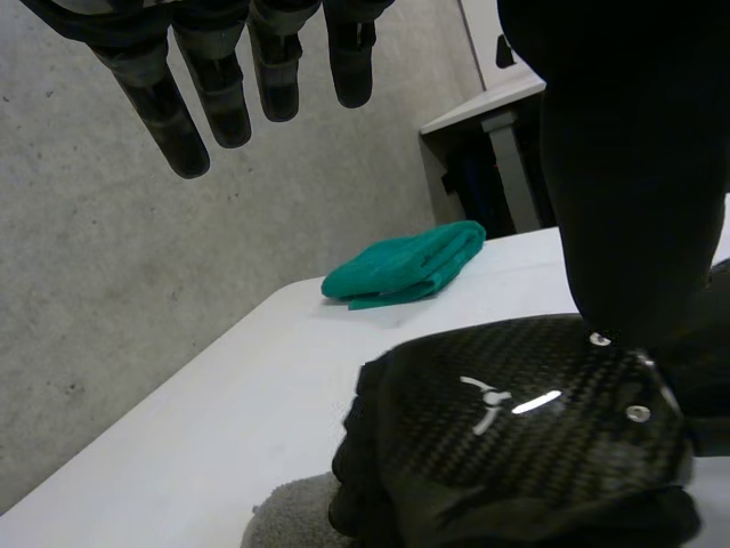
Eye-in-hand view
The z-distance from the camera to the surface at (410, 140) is 1616 millimetres.
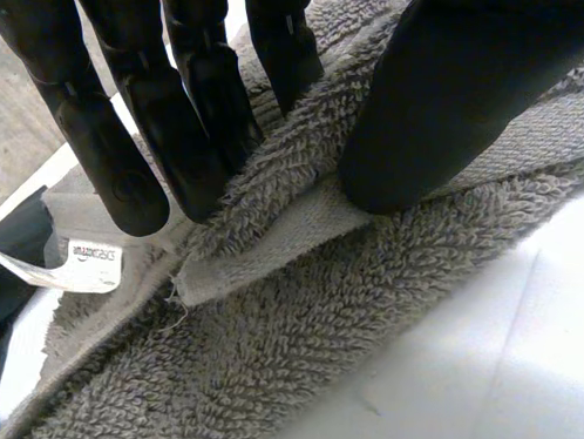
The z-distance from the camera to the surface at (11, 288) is 222 millimetres.
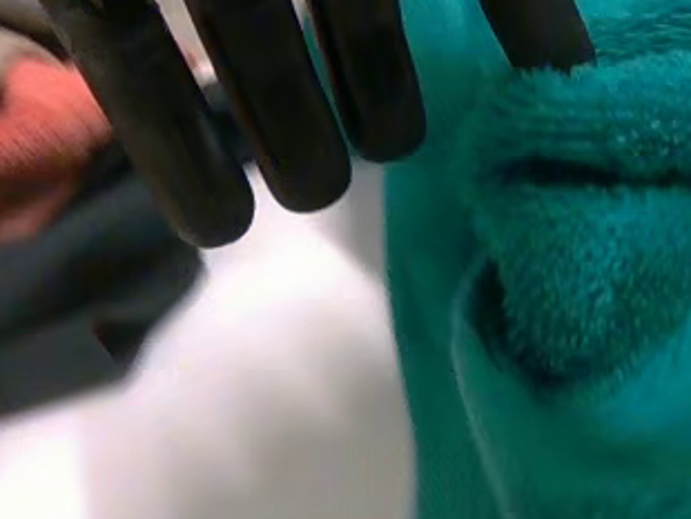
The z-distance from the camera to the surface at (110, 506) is 199 millimetres.
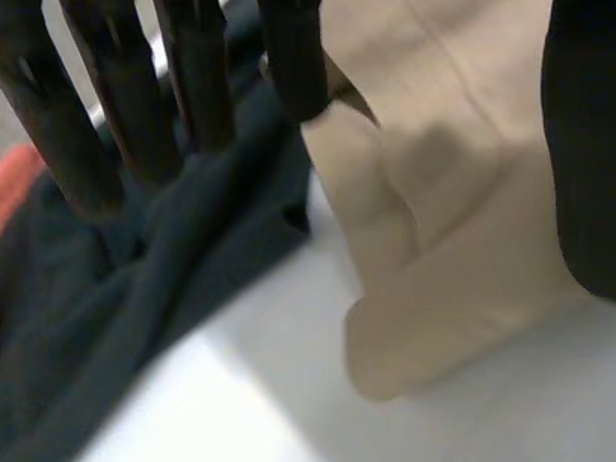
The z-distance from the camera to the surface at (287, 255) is 214 millimetres.
